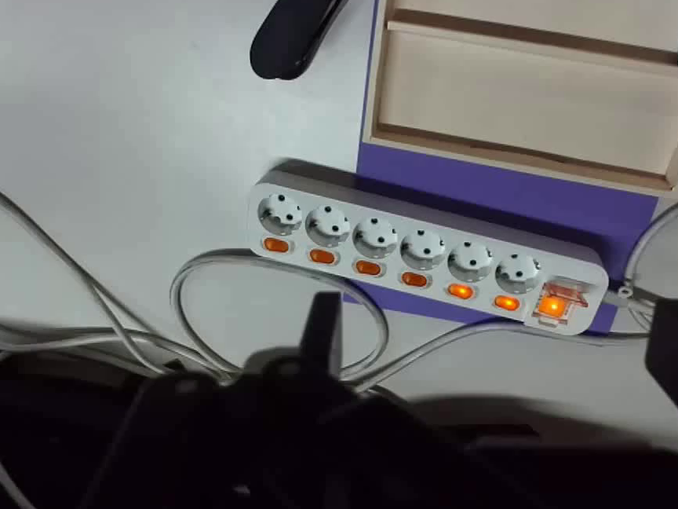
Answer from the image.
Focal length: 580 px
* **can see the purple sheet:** yep
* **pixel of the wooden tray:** (x=529, y=104)
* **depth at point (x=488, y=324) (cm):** 54.6
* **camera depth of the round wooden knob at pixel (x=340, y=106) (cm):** round wooden knob not visible
